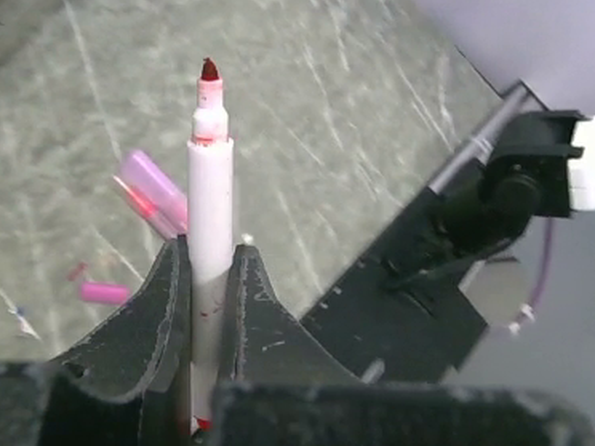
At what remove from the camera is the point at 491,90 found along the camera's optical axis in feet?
2.529

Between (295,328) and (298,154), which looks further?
(298,154)

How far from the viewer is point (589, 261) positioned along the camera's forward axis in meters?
0.714

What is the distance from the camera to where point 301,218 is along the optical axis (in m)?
0.531

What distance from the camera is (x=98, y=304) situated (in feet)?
1.345

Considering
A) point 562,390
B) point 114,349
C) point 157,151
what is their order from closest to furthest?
point 114,349 → point 157,151 → point 562,390

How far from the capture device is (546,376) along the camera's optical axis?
600 millimetres

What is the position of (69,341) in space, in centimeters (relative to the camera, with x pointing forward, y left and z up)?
(39.1, 14.5, -7.5)

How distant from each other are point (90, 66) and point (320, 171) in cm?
21.8

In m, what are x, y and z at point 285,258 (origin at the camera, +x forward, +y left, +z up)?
(0.506, 0.011, -0.028)

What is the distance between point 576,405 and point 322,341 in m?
0.275

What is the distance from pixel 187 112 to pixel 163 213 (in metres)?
0.105

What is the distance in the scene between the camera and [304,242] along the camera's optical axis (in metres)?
0.523

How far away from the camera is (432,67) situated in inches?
28.58

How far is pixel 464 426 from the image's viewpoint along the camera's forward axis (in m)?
0.033

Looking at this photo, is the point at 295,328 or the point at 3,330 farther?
the point at 3,330

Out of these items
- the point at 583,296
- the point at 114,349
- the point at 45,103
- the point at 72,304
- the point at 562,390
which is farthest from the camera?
the point at 583,296

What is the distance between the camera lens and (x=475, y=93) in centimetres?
75.0

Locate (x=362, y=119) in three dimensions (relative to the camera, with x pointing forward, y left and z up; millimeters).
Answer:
(624, -63, 104)

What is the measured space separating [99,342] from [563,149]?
459 millimetres

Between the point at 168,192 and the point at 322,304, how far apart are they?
152mm

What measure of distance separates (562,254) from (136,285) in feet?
1.551

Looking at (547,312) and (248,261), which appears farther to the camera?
(547,312)
